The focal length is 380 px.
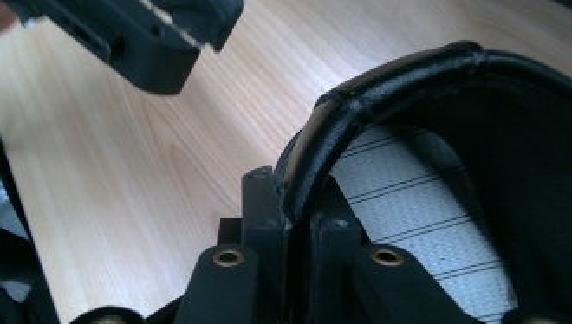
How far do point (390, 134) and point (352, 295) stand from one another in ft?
0.462

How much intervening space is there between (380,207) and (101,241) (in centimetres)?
17.8

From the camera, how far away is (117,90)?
0.914ft

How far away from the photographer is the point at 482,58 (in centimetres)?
8.4

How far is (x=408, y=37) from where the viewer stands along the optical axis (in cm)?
22.0

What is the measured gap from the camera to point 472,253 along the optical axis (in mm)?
174

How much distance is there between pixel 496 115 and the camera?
0.132 metres

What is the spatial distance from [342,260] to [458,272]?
0.118 meters

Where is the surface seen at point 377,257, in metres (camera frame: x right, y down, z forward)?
(0.017, 0.018, 0.073)

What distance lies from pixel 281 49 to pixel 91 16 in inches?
6.26

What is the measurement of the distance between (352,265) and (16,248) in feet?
1.403

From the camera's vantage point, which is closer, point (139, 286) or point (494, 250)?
point (494, 250)

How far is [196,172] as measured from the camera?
0.233m

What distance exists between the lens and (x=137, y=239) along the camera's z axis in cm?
23.0

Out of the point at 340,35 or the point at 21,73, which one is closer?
the point at 340,35

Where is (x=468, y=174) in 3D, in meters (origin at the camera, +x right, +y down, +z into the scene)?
(0.086, 0.006, 0.185)

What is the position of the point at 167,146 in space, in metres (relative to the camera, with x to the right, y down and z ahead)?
(-0.079, -0.010, 0.247)

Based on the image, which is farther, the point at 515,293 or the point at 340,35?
the point at 340,35

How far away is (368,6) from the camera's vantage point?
0.235 m

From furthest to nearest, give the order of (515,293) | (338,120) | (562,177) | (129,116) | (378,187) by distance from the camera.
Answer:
(129,116)
(378,187)
(515,293)
(562,177)
(338,120)

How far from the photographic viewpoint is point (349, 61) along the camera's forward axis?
0.226 meters

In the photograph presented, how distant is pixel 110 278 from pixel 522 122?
0.751 feet

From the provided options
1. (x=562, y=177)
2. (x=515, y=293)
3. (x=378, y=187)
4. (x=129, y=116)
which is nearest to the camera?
(x=562, y=177)
